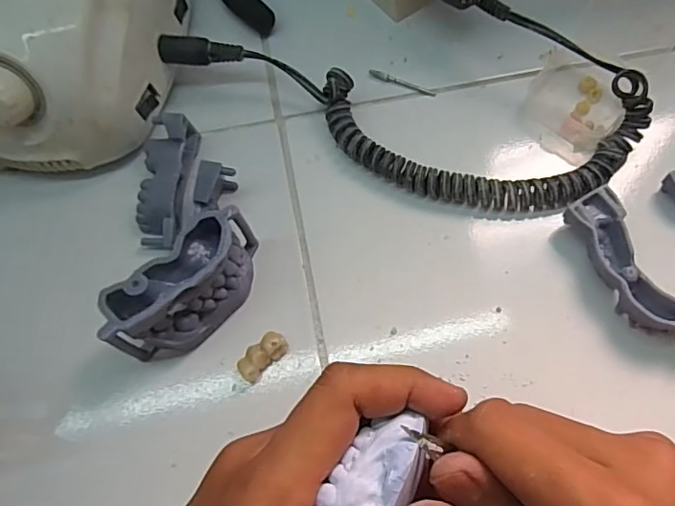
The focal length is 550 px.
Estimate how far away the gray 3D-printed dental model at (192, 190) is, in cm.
29.5
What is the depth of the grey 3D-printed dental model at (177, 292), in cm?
26.5
